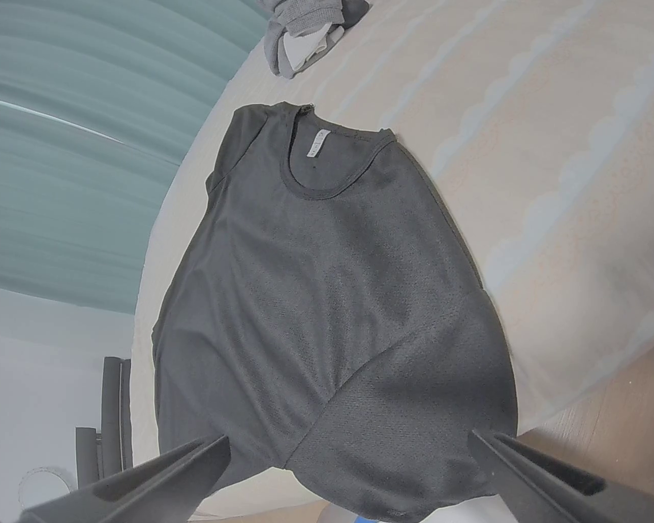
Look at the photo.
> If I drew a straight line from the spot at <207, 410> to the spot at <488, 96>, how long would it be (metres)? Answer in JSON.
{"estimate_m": 0.412}
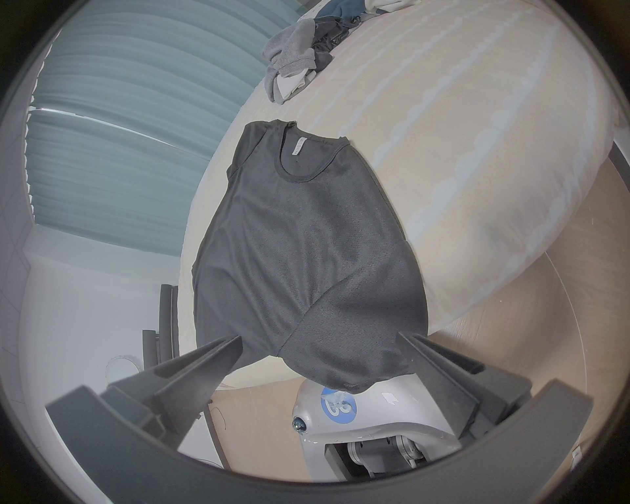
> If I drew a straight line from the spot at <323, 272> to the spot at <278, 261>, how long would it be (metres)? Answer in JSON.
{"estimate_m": 0.078}
